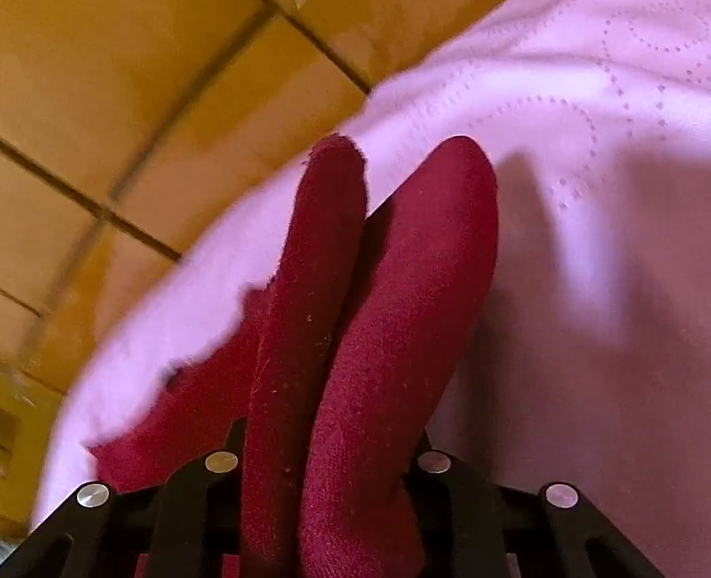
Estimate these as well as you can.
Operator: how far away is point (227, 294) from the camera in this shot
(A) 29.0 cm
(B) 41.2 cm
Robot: B
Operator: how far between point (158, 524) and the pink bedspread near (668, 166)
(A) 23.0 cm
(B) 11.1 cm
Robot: A
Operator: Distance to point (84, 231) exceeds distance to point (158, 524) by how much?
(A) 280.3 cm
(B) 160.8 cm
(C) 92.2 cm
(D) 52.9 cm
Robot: D
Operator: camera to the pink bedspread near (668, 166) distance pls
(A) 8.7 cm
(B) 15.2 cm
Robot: B
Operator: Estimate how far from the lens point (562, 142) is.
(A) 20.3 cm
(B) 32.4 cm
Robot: A
